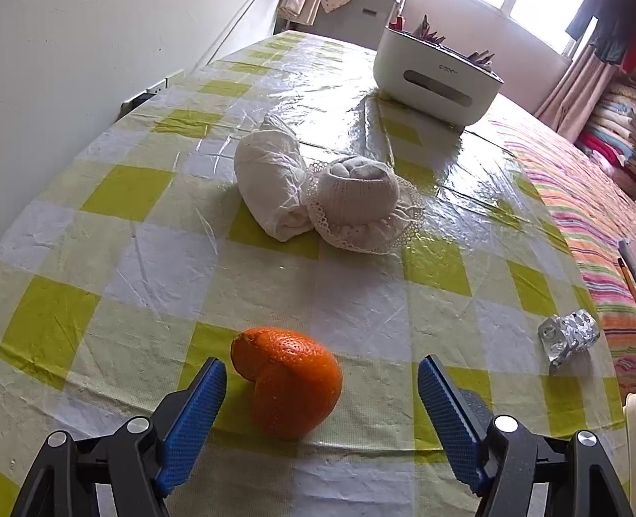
the counter at x=68, y=307 z distance from camera (inches): 5
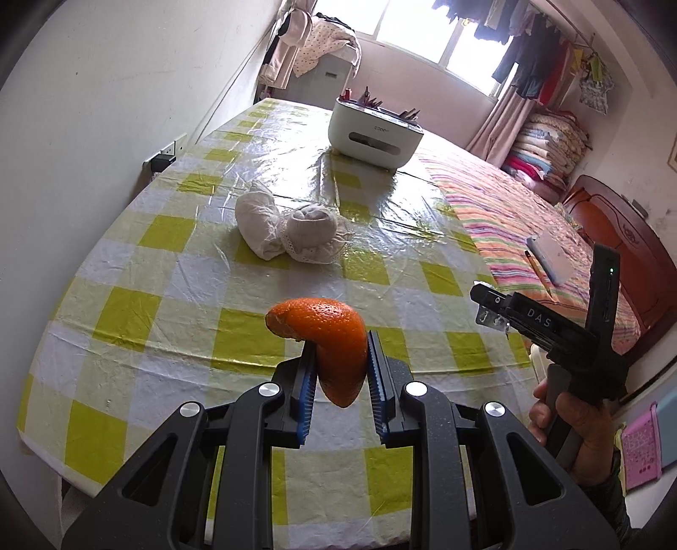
pixel x=494, y=118 z distance from camera (inches): 82
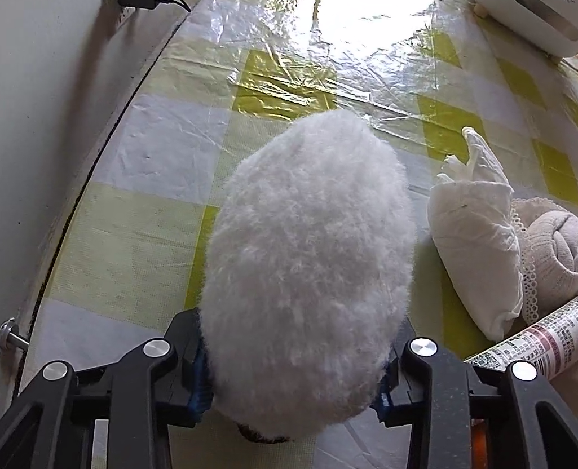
pixel x=26, y=20 z distance from camera (inches): 9
